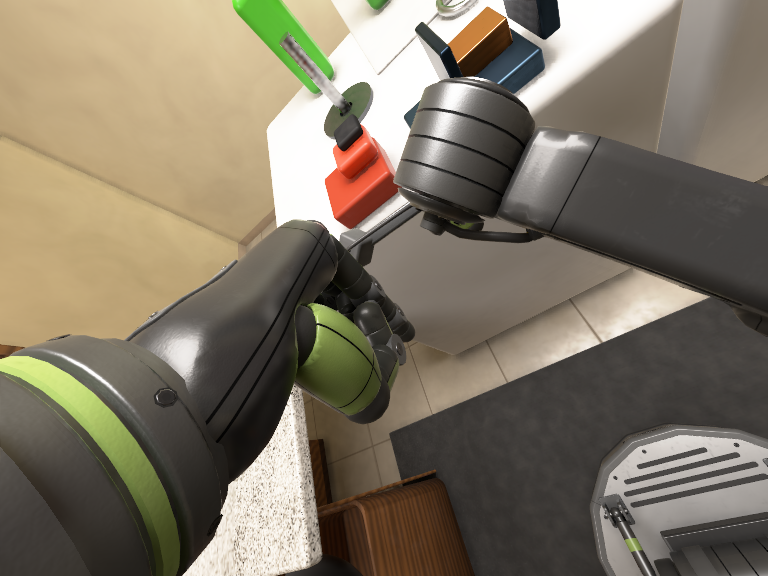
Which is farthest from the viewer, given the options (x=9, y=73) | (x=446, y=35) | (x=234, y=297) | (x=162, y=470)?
(x=9, y=73)

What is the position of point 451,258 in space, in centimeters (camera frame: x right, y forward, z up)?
(15.8, 69.6, 6.9)

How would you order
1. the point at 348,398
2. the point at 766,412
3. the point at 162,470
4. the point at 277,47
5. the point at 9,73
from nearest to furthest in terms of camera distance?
1. the point at 162,470
2. the point at 348,398
3. the point at 277,47
4. the point at 766,412
5. the point at 9,73

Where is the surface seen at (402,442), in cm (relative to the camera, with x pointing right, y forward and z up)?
(8.3, 133.9, -69.7)

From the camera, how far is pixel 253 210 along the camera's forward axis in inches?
103.62

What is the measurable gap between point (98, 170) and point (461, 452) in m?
2.842

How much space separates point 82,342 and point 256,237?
3.079 m

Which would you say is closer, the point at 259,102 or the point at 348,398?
the point at 348,398

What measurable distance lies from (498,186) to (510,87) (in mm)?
386

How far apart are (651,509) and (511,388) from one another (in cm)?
50.0

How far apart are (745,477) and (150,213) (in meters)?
3.193

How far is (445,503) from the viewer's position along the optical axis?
3.658ft

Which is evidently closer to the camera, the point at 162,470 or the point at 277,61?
the point at 162,470

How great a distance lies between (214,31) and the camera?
1.648 metres

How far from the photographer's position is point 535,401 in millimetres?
1094

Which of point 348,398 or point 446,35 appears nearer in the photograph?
point 348,398

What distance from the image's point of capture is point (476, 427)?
1.181 metres

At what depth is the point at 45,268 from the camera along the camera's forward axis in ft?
5.228

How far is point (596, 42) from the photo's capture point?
400mm

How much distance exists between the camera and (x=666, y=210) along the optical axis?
0.437 feet

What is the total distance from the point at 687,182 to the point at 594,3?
484 millimetres

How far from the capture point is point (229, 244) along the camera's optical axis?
9.104 ft

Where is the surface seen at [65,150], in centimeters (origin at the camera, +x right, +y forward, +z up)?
(-204.2, 190.3, 88.2)
